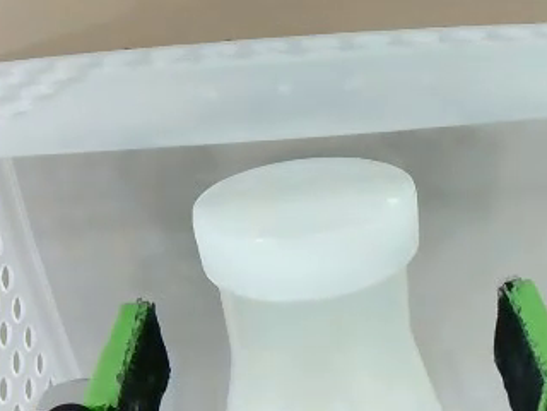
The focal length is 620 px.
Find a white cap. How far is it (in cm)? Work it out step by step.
Position in the image: (311, 228)
Edges: (196, 239), (417, 219)
Size in the image = √((417 - 196)² + (239 - 219)²) = 222 px
Actual size ≈ 4.9 cm
Distance = focal length × actual size / size in the image = 620 × 4.9 / 222 = 13.7 cm
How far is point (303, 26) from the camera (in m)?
0.157
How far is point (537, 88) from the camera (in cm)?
8.8
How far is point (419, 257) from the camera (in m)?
0.187
